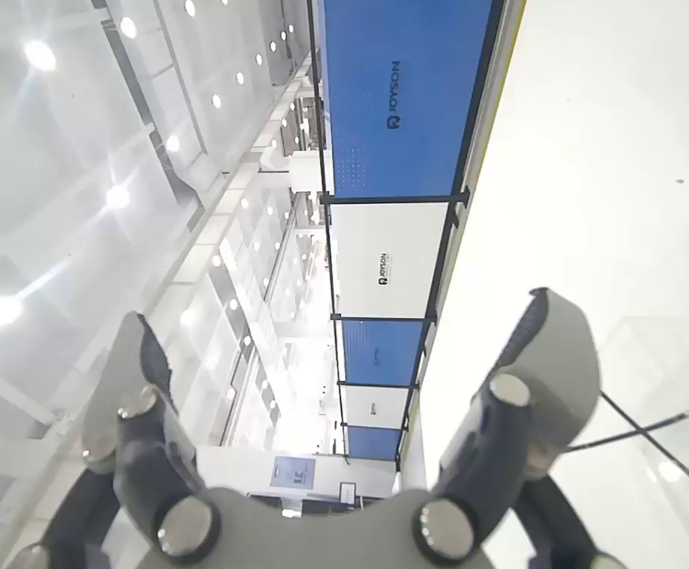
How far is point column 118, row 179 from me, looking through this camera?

21.9 feet

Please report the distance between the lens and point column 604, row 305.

0.7 feet

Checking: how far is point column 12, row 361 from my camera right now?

17.2 feet

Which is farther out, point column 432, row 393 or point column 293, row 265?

point column 293, row 265

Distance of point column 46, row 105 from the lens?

17.3 feet

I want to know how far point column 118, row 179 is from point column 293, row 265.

13.8 feet

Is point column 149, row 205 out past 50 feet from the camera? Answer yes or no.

no

